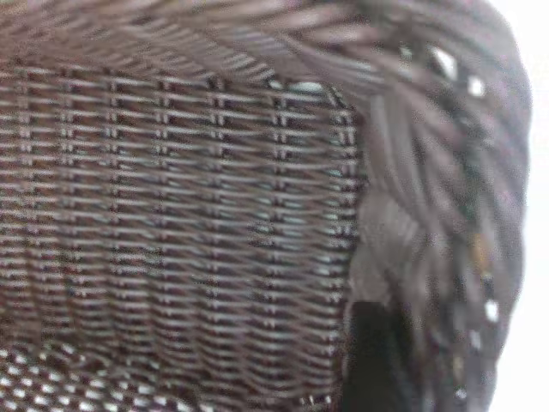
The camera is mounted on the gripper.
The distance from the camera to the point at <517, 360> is 19.4 cm.
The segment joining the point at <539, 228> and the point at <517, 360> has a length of 5.2 cm.
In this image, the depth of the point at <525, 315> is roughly 18.9 cm.
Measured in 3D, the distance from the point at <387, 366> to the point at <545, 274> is 11.2 cm.
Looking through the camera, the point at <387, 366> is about 9.7 cm away.
